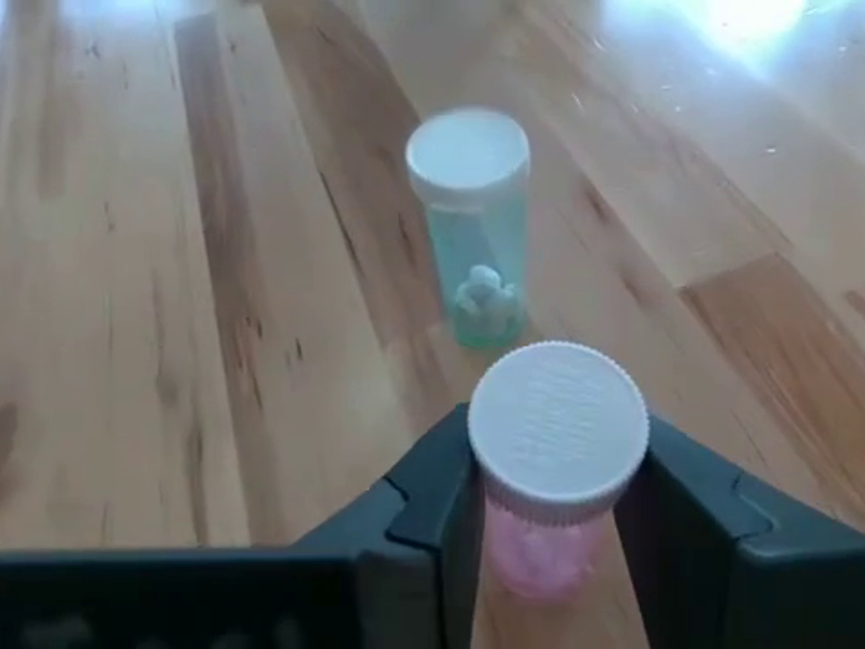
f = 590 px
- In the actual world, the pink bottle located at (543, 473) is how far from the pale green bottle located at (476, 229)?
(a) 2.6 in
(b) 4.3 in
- (a) 2.6 in
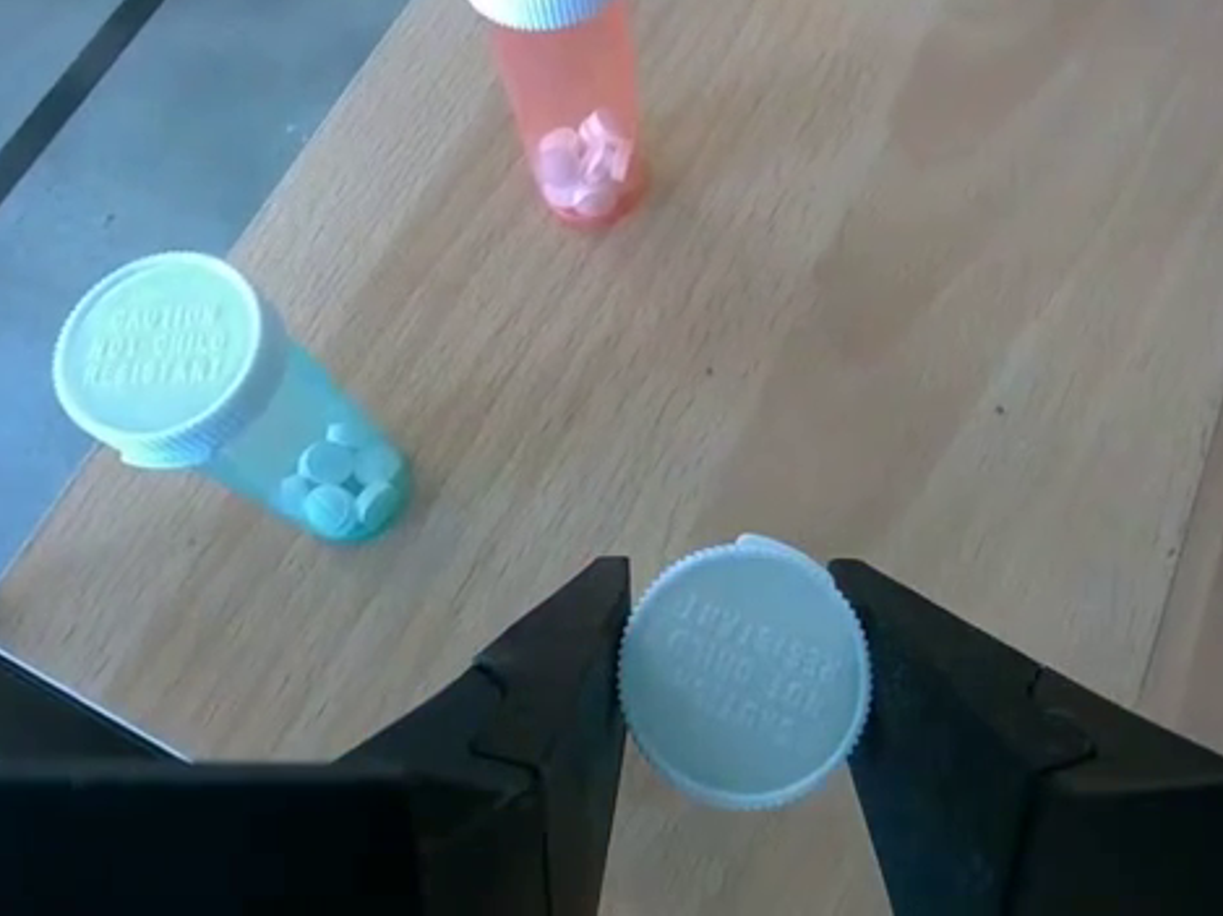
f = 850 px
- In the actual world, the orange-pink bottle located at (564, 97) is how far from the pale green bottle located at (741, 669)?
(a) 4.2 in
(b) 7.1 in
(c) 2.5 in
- (a) 4.2 in
